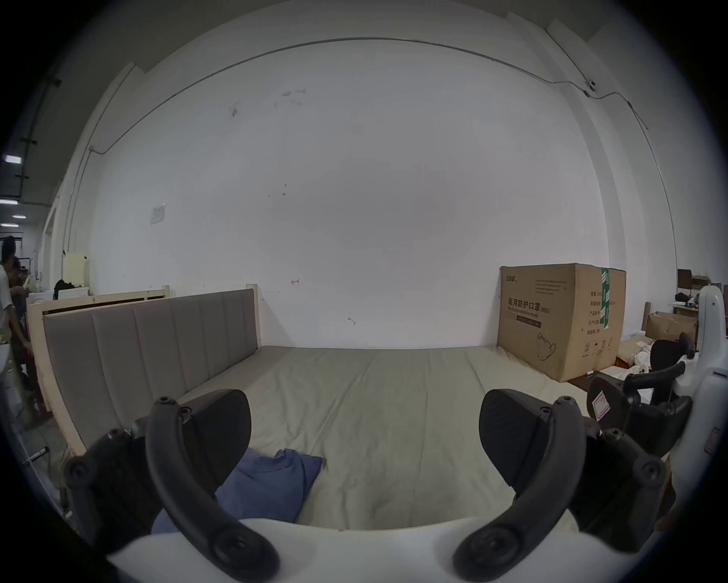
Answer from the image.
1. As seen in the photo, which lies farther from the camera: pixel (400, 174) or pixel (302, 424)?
pixel (400, 174)
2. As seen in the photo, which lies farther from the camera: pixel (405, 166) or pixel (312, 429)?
pixel (405, 166)
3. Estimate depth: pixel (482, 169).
around 111.0cm
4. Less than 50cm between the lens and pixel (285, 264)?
no
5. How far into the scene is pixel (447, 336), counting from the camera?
around 120.3cm
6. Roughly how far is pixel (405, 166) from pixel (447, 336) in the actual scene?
around 105.2cm
